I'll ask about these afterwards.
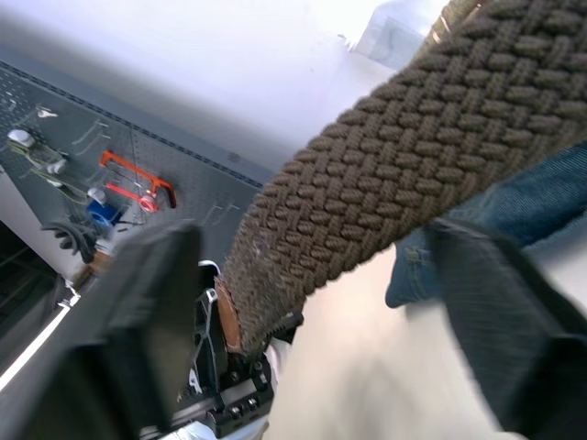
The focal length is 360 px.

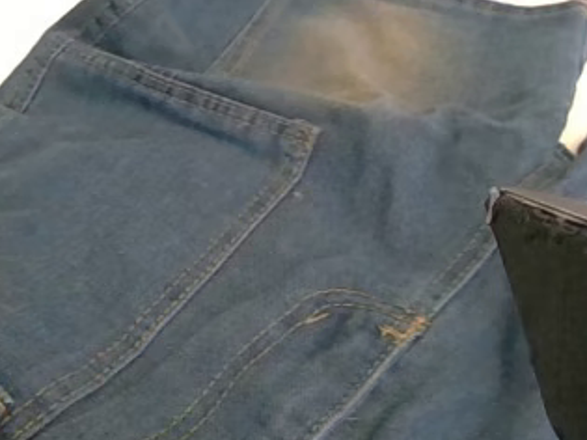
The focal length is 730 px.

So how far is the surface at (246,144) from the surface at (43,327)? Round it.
5 inches
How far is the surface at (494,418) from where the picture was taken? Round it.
9 inches
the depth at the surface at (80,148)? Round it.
13 inches
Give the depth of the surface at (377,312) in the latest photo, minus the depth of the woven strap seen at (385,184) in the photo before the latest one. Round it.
7 inches
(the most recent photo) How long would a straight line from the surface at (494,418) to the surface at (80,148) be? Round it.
8 inches
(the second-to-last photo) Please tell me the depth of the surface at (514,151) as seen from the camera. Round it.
3 inches
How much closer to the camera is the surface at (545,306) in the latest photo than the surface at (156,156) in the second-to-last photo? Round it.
34 inches
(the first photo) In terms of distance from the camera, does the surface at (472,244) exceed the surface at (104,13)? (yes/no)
no
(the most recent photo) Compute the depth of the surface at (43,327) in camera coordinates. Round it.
10 inches
